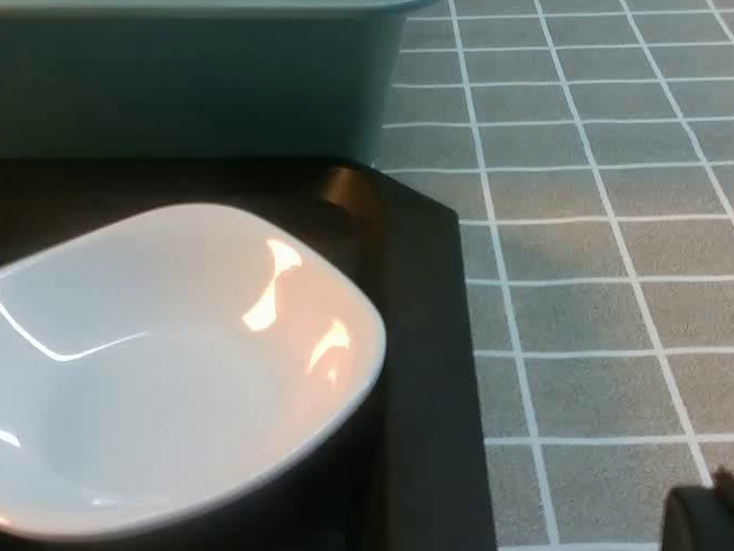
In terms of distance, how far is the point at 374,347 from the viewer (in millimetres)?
281

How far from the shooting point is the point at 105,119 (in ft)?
1.301

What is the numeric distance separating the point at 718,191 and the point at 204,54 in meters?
0.211

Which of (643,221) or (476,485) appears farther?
(643,221)

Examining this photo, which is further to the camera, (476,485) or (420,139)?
(420,139)

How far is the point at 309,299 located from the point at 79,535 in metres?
0.103

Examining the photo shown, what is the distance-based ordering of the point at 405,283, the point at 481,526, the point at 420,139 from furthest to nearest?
the point at 420,139
the point at 405,283
the point at 481,526

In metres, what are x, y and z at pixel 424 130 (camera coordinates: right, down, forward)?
(0.026, -0.066, 0.454)

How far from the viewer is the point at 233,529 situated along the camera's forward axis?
0.280 metres

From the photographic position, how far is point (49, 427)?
0.990 ft

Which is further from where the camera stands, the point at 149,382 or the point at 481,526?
the point at 149,382

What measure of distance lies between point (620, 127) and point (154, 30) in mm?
209

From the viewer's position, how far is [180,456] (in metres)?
0.294

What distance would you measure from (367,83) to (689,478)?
191mm

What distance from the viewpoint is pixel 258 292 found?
32.8 cm

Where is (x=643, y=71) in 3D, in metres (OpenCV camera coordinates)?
(0.137, -0.101, 0.489)

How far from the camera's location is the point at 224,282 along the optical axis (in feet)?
1.094

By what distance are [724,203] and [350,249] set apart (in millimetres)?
154

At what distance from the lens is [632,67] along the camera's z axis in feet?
1.614

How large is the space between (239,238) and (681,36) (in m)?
0.300

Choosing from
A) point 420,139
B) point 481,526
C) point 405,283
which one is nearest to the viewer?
point 481,526

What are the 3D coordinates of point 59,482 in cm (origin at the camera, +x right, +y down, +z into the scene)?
(-8.5, 5.8, 28.4)

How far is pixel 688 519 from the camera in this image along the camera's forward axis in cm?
9.8
